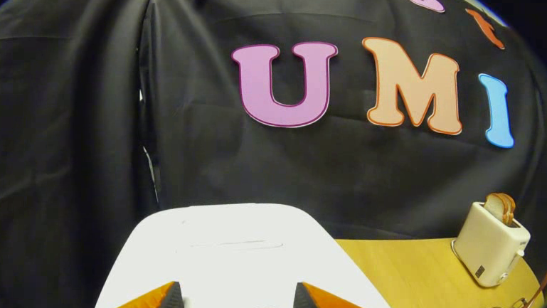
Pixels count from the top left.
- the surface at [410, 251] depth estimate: 21.0 inches
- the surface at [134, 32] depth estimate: 17.9 inches
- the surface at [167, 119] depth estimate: 20.1 inches
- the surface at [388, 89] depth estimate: 18.8 inches
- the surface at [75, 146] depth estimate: 13.7 inches
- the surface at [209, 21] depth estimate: 19.4 inches
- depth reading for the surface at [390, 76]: 18.3 inches
